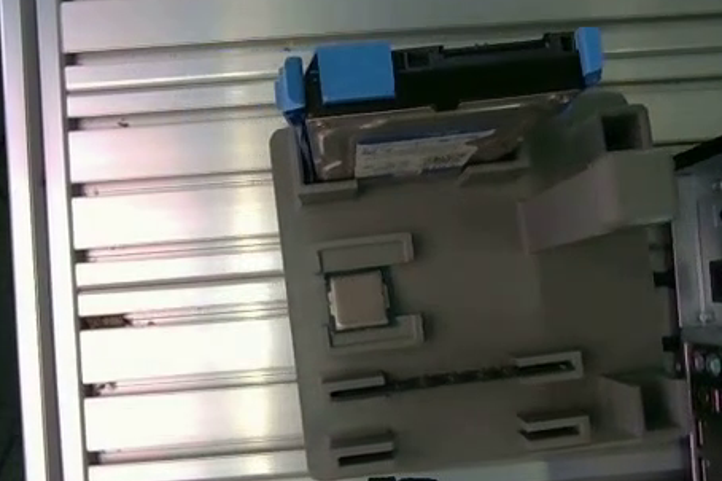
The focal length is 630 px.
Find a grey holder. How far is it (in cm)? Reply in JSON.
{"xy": [490, 336], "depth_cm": 37.0}
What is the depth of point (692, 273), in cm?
37.1
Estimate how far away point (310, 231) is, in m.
0.370
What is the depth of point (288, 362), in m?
0.375
